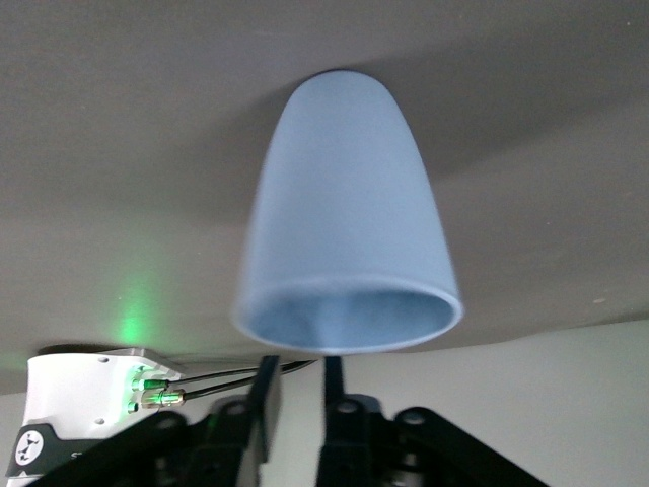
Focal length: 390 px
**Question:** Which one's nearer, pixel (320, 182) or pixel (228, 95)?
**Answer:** Pixel (320, 182)

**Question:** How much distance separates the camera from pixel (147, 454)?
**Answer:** 3.9 inches

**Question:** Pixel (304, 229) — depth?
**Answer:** 4.6 inches

